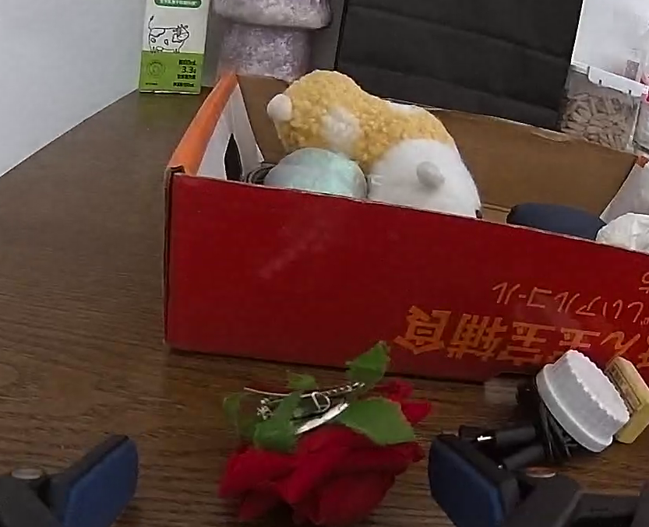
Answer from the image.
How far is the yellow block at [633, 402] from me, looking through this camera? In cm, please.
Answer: Approximately 20.5 cm.
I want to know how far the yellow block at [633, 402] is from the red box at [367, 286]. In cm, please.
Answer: Approximately 11.9 cm.
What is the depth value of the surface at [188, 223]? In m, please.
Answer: Approximately 0.187 m.
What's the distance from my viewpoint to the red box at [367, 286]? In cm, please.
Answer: Approximately 20.1 cm.
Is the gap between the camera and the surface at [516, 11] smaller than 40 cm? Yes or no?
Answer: No.
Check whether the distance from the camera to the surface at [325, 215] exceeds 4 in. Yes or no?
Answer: Yes.
